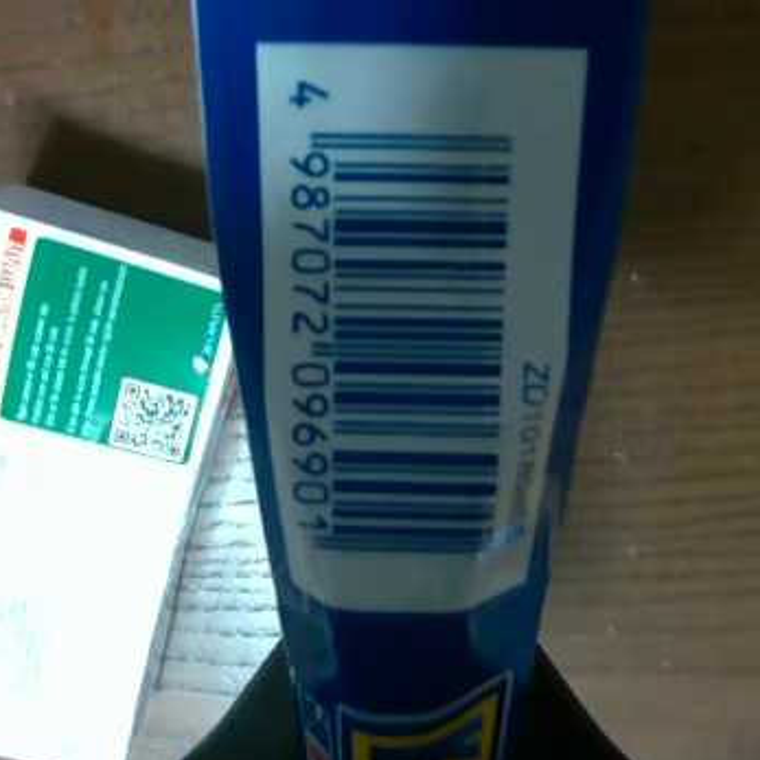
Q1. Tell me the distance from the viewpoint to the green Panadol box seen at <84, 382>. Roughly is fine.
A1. ~13 cm

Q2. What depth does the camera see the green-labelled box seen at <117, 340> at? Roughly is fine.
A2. ~12 cm

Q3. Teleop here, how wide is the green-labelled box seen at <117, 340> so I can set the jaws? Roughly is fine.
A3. ~3 cm

